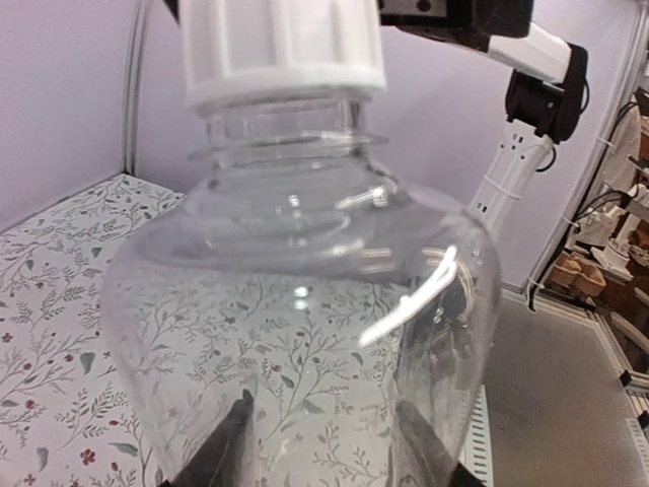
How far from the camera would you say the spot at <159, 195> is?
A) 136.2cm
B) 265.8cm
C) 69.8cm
C
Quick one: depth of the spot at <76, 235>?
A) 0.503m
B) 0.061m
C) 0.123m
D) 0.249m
A
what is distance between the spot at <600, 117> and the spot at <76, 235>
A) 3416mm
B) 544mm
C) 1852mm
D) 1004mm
D
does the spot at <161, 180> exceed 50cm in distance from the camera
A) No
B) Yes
B
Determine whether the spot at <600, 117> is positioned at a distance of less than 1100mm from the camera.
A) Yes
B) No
A
